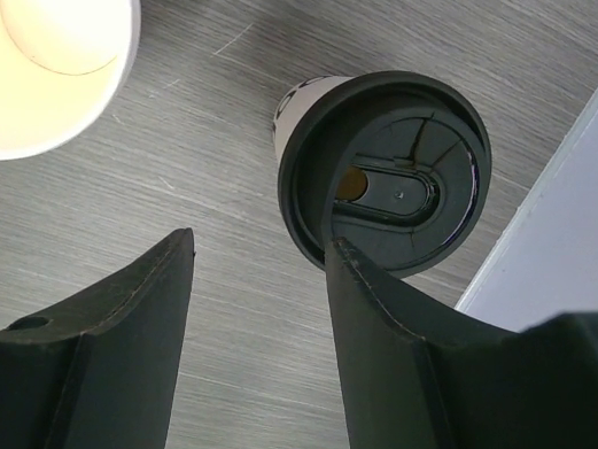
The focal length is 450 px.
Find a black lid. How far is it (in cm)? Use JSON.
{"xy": [405, 139], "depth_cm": 16.4}
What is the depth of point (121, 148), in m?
0.27
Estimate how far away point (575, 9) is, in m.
0.28
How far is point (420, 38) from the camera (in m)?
0.27
